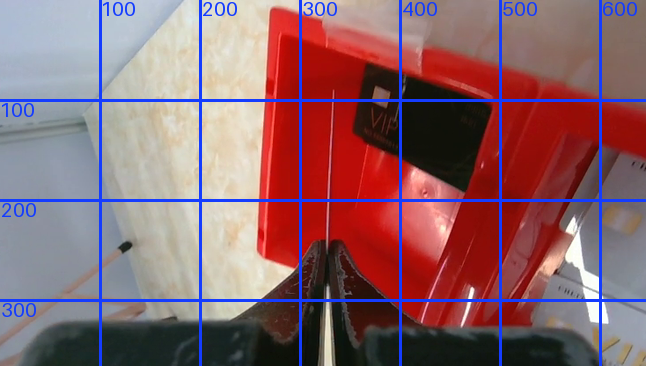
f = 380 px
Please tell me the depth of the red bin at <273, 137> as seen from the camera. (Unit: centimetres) 19.7
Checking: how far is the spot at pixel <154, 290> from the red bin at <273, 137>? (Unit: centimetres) 71.6
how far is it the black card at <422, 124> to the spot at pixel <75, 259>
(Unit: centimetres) 92.5
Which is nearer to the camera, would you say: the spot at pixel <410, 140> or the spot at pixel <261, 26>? spot at pixel <410, 140>
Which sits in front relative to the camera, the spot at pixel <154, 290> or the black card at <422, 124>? black card at <422, 124>
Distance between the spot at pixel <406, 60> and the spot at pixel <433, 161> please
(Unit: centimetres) 7.6
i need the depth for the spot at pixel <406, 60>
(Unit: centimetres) 12.9
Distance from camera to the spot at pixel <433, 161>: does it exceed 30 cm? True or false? false
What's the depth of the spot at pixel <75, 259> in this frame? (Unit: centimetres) 86.4
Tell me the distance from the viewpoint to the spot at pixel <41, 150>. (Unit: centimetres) 84.6
